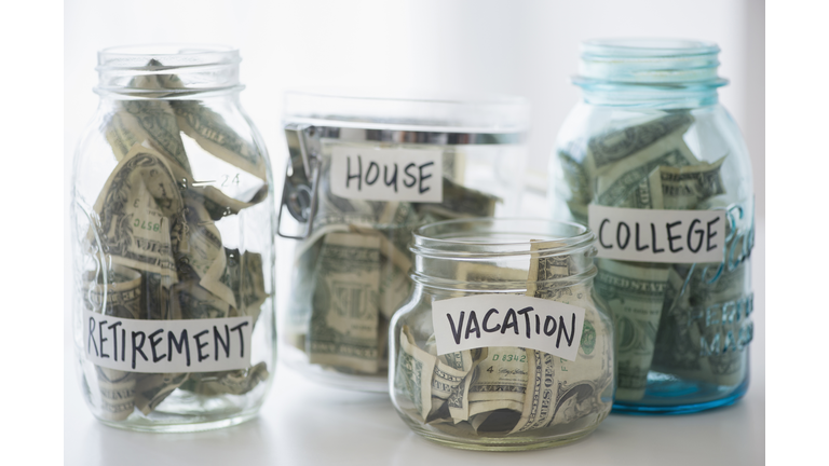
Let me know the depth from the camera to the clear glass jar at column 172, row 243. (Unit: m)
0.544 m
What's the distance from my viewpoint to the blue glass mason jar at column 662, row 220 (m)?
0.562 m
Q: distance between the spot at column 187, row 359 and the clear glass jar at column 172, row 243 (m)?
0.052 m
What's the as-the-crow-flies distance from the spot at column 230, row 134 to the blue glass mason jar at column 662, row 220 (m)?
0.199 m
